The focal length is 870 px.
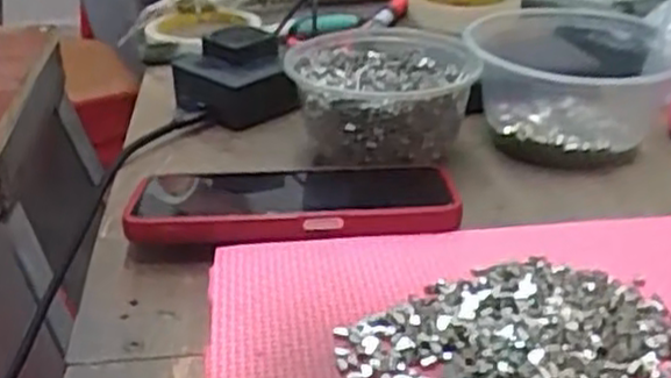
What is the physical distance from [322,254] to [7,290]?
0.40 m

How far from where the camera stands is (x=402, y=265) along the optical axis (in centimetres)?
39.0

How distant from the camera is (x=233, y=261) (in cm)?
40.5

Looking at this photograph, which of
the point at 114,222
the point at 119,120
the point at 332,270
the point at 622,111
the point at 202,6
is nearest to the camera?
the point at 332,270

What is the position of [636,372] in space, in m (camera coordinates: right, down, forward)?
(0.113, 0.069, 0.320)

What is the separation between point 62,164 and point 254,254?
0.61 metres

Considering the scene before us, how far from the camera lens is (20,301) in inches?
27.84

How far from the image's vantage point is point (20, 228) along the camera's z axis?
71.9 cm

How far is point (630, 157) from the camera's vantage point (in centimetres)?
51.4

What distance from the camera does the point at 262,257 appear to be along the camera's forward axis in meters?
0.41

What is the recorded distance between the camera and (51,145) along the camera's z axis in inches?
36.91

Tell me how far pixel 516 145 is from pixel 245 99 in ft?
0.57

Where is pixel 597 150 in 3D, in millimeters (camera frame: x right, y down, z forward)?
(153, -22, 506)

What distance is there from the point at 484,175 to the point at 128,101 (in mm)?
714

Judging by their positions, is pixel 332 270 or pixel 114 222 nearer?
pixel 332 270

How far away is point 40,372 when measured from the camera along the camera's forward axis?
0.72 metres

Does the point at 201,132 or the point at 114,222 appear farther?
the point at 201,132

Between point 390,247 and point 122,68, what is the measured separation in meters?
1.17

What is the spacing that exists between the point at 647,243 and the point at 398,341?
0.14 m

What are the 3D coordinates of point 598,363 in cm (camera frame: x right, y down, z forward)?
(9.8, 6.5, 31.9)

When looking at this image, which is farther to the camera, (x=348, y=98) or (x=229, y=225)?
(x=348, y=98)

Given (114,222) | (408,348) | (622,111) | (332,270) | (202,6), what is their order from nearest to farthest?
1. (408,348)
2. (332,270)
3. (114,222)
4. (622,111)
5. (202,6)

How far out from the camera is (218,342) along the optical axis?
0.35 m
